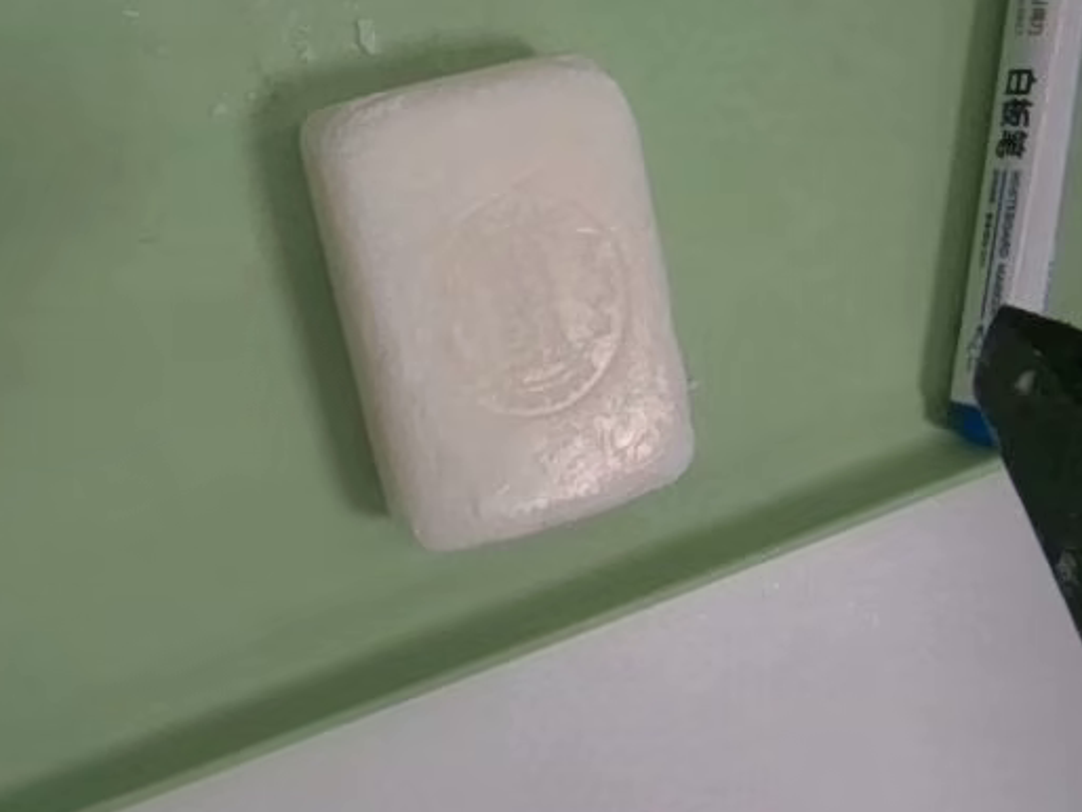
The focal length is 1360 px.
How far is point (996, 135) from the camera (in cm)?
28.4
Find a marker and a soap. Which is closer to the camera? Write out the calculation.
Marker: pixel (1030, 74), depth ≈ 27.9 cm
Soap: pixel (504, 295), depth ≈ 24.8 cm
Compare the depths: 24.8 < 27.9
Closer: soap
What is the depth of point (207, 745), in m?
0.274
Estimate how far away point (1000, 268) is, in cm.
28.3
